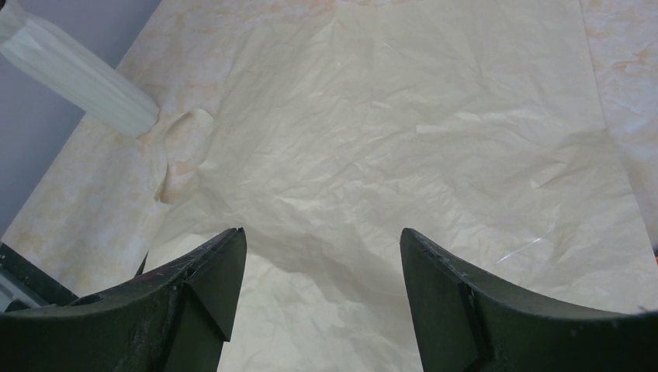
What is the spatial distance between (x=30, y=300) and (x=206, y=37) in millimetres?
546

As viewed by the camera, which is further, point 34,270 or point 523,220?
point 34,270

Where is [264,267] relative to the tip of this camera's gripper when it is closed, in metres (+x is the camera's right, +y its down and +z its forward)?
(-0.070, 0.070, 0.231)

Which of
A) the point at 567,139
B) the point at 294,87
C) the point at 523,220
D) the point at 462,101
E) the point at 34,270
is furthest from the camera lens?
the point at 34,270

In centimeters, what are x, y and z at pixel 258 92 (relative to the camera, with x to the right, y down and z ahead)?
(-11.7, -15.7, 54.8)

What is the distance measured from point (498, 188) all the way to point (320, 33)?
37.5 centimetres

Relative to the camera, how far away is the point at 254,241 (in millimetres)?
412

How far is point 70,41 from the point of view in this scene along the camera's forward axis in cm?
46.5

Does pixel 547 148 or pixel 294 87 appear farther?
pixel 294 87

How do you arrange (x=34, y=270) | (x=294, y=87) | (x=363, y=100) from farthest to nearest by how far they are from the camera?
(x=34, y=270) > (x=294, y=87) > (x=363, y=100)

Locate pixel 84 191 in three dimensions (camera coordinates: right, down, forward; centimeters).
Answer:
(-43.9, 0.6, 59.5)

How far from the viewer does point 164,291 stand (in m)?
0.078

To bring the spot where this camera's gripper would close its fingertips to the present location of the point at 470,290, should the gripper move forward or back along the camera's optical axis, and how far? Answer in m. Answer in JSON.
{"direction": "back", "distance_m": 0.068}

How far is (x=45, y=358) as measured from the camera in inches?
1.90

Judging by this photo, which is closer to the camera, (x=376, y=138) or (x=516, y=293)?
(x=516, y=293)

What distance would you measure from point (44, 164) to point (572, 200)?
0.916 m

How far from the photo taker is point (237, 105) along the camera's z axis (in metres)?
0.553

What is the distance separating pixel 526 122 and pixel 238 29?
519 millimetres

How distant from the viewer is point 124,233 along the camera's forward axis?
0.526 m

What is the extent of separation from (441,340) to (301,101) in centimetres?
45.6

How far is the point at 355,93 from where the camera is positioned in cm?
48.4

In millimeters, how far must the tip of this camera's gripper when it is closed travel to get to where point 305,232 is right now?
280

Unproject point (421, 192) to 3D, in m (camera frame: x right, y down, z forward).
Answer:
(0.109, 0.005, 0.396)

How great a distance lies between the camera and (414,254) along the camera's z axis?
0.126m

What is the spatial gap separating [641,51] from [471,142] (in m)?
0.216

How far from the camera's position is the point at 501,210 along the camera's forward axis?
34.7cm

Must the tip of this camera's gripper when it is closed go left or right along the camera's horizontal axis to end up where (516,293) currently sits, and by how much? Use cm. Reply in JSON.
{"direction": "right", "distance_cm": 4.8}
